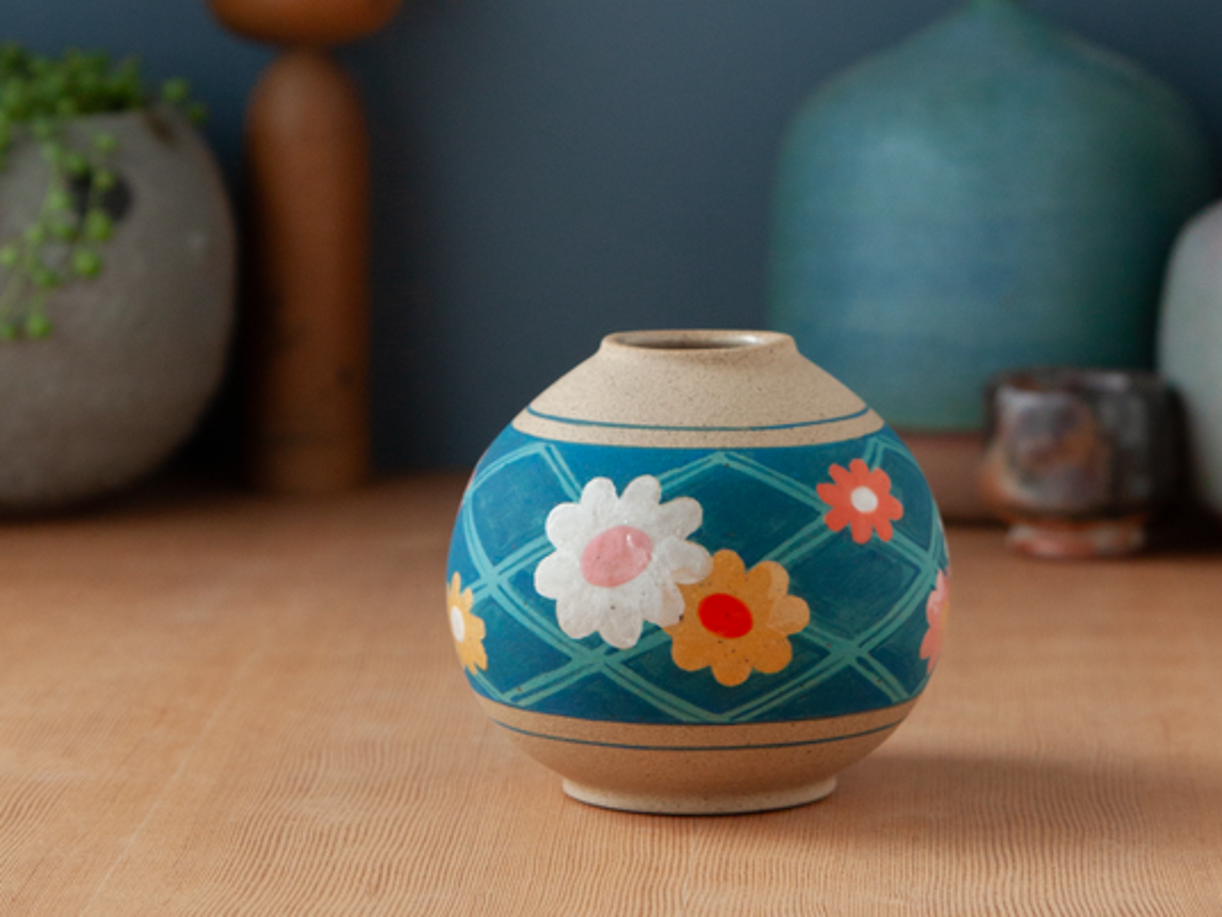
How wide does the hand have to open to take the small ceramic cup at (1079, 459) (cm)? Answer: 7.3 centimetres.
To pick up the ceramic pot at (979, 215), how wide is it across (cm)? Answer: 15.6 centimetres.
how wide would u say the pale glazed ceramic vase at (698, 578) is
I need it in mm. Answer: 122 millimetres.
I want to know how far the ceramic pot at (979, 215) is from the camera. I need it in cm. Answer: 108.1 centimetres.
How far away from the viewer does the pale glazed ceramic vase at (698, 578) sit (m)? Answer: 0.716 metres.
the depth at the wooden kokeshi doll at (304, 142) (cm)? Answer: 114.8 centimetres.
